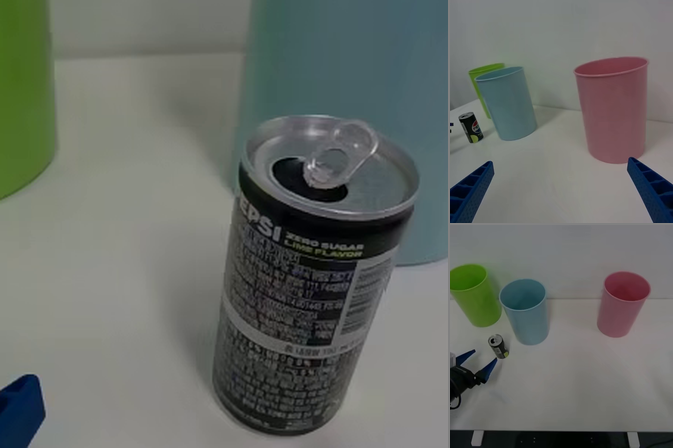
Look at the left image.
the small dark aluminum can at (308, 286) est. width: 5 cm
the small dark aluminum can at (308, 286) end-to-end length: 11 cm
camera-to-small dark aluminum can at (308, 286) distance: 16 cm
